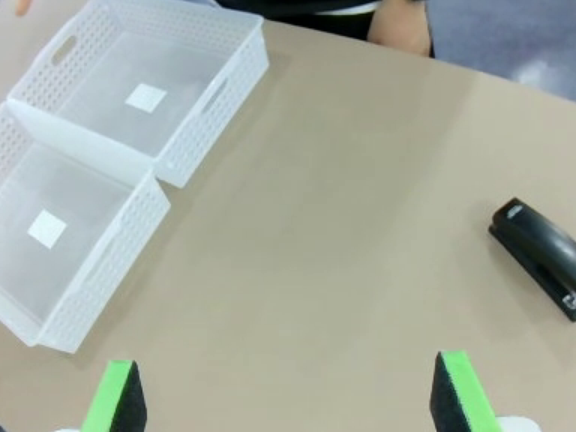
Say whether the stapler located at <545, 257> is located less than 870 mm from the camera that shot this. Yep
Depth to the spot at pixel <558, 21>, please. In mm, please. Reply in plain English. 1749 mm, roughly.
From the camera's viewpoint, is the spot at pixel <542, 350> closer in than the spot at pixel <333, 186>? Yep
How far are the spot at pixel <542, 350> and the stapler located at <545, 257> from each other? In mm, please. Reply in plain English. Roughly 82 mm.
